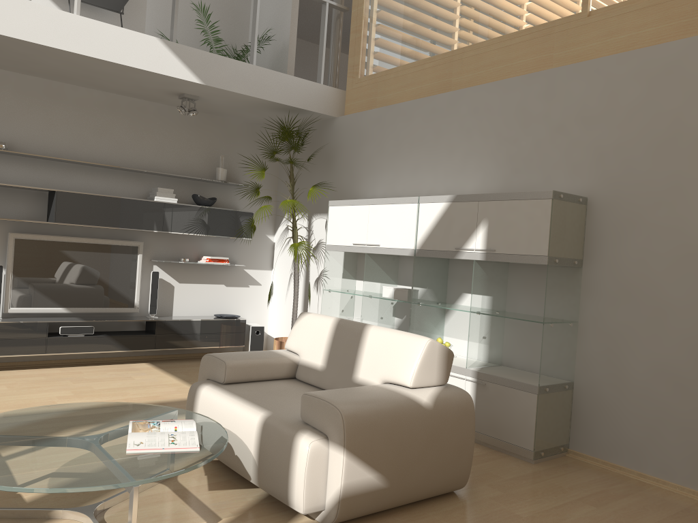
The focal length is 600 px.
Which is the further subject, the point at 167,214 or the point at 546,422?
the point at 167,214

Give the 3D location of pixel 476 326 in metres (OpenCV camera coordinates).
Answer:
(0.92, 0.47, 4.37)

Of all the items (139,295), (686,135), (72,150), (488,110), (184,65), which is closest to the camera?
(686,135)

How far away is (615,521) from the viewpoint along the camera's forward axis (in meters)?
3.07

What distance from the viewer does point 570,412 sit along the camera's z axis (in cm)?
409

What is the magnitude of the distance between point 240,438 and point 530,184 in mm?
2754

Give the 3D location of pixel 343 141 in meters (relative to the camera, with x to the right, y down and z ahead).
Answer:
(-0.05, -1.25, 6.27)

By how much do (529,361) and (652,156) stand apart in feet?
5.32

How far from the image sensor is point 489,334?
4.46 meters

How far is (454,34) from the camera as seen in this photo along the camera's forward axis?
526 centimetres

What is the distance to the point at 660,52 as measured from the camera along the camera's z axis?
3752 mm

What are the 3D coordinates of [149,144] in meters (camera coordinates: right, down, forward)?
(-2.07, -1.22, 6.29)

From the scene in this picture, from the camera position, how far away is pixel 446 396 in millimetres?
3153

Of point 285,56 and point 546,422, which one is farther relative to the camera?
point 285,56

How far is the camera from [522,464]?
12.6 feet

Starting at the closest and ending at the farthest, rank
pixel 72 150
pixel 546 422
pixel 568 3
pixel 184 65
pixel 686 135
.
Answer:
1. pixel 686 135
2. pixel 546 422
3. pixel 568 3
4. pixel 184 65
5. pixel 72 150

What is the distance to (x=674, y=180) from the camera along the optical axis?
365 cm

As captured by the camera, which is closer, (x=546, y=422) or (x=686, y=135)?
(x=686, y=135)

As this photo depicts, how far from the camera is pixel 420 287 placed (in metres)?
4.85

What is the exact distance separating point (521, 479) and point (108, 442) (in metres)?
2.33

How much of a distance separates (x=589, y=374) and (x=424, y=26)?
3.42 meters

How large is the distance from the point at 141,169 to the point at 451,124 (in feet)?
10.2

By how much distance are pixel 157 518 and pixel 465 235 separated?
2746 mm
